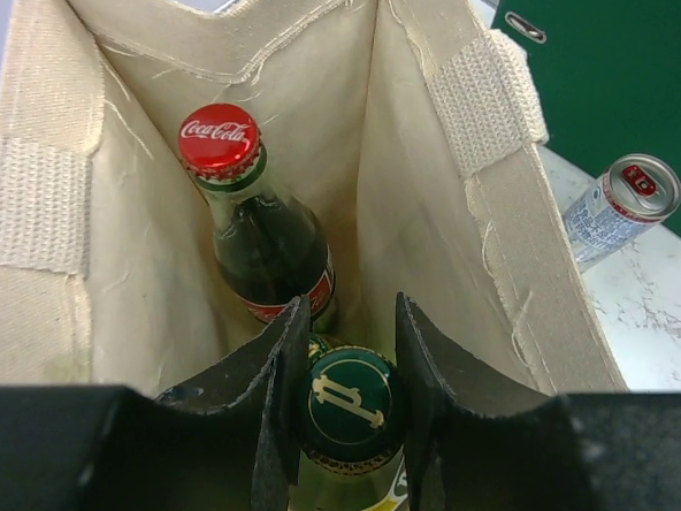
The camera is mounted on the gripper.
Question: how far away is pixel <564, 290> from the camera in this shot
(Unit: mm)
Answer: 140 mm

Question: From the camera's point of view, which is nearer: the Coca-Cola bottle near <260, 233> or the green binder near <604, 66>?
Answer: the Coca-Cola bottle

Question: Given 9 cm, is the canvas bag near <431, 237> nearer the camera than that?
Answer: no

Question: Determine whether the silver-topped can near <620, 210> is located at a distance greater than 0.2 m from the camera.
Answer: yes

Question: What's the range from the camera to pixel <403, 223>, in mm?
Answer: 223 mm

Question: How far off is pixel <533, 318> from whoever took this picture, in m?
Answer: 0.148 m

